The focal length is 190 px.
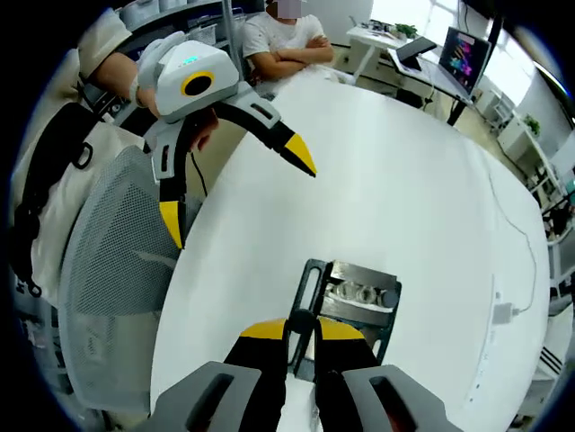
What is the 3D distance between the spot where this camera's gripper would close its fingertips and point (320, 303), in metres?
0.076

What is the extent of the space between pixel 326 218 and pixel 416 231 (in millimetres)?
149

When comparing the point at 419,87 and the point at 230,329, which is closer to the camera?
the point at 230,329

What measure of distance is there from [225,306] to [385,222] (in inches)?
10.11

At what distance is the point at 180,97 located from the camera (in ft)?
0.340

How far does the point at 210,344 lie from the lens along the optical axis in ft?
0.664

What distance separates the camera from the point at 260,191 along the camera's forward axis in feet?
0.932

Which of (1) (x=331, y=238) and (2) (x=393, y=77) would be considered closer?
(1) (x=331, y=238)

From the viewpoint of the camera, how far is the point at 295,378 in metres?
0.172

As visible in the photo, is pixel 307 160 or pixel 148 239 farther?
pixel 148 239

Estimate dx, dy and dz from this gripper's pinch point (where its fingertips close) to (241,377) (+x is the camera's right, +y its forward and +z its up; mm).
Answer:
(-22, -79, 13)

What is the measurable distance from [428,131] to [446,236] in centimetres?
29.1

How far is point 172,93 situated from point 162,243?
0.227 m

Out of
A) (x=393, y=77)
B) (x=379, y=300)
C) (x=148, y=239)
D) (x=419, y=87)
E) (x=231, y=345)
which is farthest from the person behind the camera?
(x=393, y=77)

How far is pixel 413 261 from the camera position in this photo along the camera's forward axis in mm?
244

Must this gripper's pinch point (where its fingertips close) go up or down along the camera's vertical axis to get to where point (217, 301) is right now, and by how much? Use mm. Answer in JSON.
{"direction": "down", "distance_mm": 35}

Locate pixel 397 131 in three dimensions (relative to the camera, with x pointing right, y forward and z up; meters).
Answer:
(0.226, 0.346, 0.218)

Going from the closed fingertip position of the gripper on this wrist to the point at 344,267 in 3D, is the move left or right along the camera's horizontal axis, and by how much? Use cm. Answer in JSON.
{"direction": "right", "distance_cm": 4.7}

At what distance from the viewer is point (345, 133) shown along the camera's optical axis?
1.096 ft

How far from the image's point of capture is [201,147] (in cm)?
19.9

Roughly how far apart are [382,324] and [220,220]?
0.253 metres

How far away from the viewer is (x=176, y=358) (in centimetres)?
18.9

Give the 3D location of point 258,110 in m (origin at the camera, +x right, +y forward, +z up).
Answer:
(-0.039, 0.163, 0.120)

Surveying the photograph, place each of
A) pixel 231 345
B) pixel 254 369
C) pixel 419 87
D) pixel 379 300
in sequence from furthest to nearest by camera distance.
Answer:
pixel 419 87, pixel 231 345, pixel 379 300, pixel 254 369

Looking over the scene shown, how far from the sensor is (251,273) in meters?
0.239

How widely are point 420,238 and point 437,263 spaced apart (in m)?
0.051

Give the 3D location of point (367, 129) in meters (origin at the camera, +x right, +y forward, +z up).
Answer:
(0.147, 0.343, 0.209)
